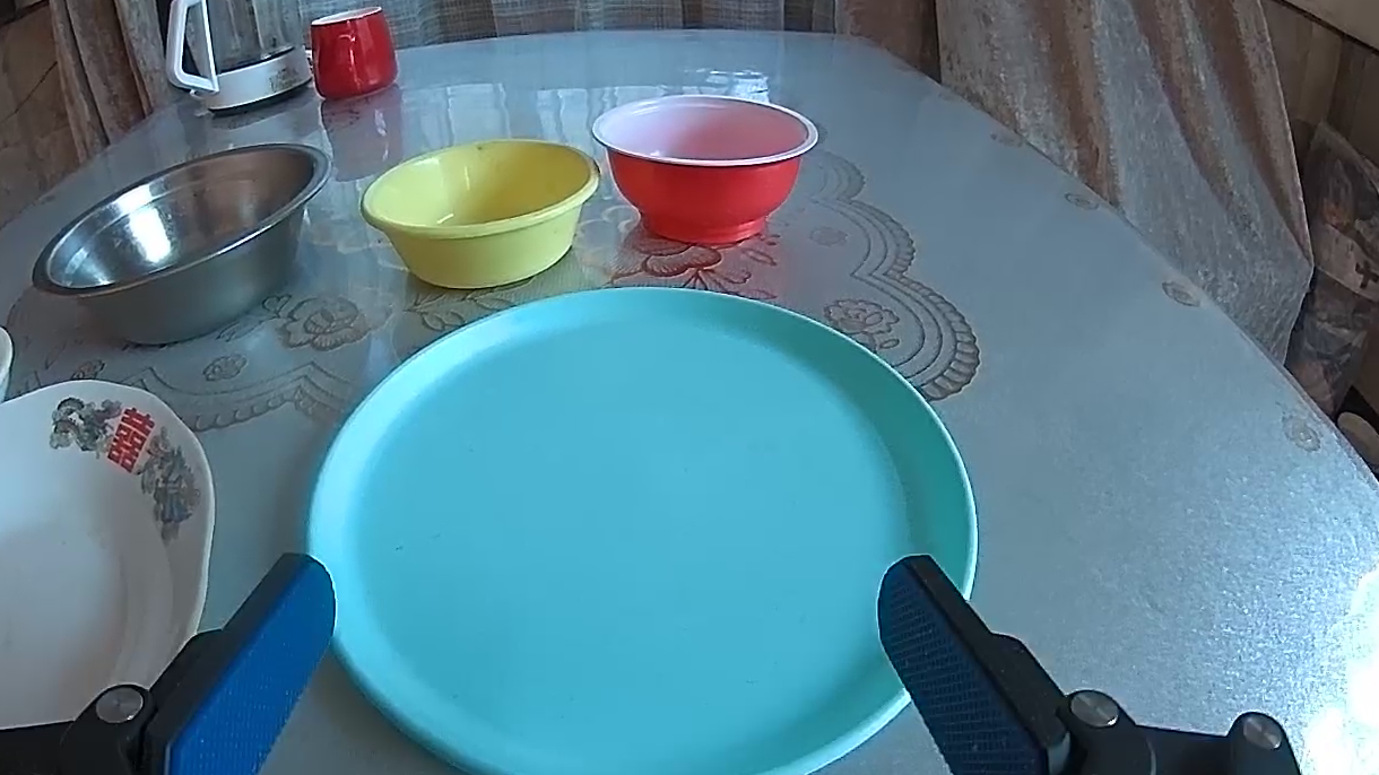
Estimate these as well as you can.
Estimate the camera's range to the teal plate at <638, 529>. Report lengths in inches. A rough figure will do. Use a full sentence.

The distance from the camera to the teal plate at <638, 529> comes out to 8 inches.

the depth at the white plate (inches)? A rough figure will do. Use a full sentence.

The white plate has a depth from the camera of 7 inches.

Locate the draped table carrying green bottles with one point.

No draped table carrying green bottles in view, so I can't say.

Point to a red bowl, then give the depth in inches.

<705, 179>, 12 inches

